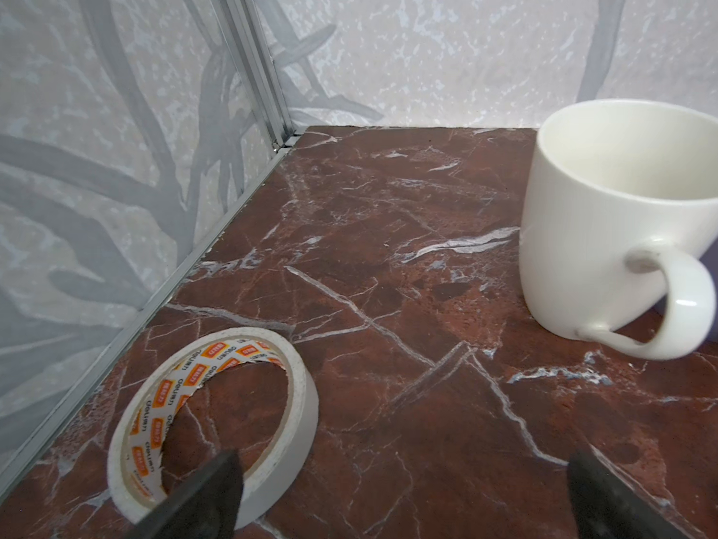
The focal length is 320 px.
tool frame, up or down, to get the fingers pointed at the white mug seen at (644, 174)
up
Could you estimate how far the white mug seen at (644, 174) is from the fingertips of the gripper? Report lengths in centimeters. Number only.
17.8
